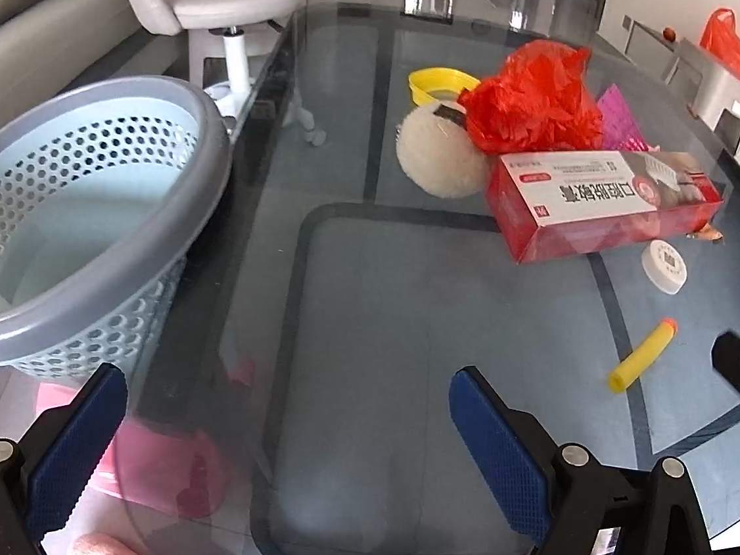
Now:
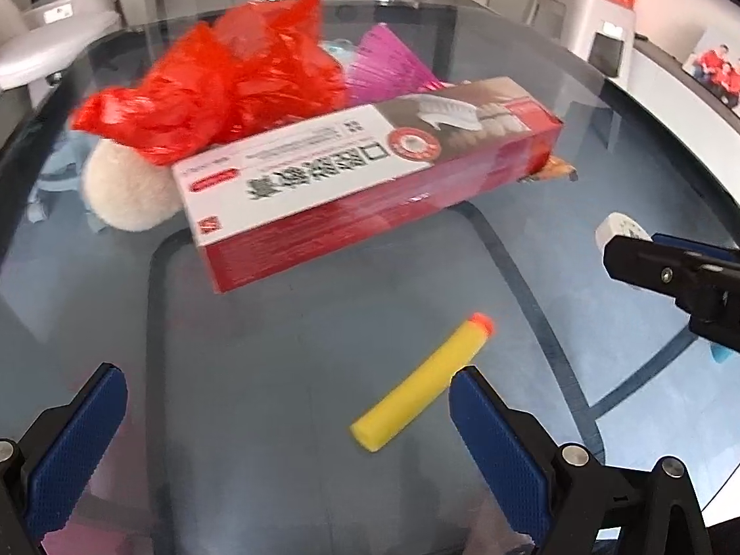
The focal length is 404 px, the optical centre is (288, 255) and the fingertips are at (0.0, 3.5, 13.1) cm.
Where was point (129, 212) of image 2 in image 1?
[449, 180]
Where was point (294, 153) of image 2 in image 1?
[581, 174]
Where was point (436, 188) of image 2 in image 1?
[651, 226]
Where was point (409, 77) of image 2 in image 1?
[629, 134]
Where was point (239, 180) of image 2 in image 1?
[553, 183]
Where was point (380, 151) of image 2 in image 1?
[630, 190]
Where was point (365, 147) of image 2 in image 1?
[621, 184]
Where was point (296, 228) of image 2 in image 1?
[585, 230]
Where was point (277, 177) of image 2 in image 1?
[576, 189]
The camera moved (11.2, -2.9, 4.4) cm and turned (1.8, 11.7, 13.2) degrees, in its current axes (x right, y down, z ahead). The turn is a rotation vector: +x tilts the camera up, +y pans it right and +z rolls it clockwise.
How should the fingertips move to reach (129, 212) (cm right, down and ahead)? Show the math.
In image 1: (449, 180)
Lens distortion: too large to triangulate
Estimated depth ~ 18.2 cm
Right of the camera ~ -7.6 cm
Down from the camera ~ -2.1 cm
Offset = (right, down, depth) - fingertips = (-7.6, -2.1, 18.2) - (0.0, 3.5, 13.1) = (-7.6, -5.6, 5.1) cm
Is that point where the fingertips would close? no
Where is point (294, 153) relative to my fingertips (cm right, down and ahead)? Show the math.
In image 1: (581, 174)
Lens distortion: too large to triangulate
Estimated depth ~ 17.1 cm
Right of the camera = (x - centre x) * depth / focal length = (294 - 288) * 17.1 / 404 = 0.3 cm
Down from the camera = (y - centre y) * depth / focal length = (153 - 255) * 17.1 / 404 = -4.3 cm
Offset = (right, down, depth) - fingertips = (0.3, -4.3, 17.1) - (0.0, 3.5, 13.1) = (0.3, -7.8, 4.0) cm
Is that point where the fingertips would close? no
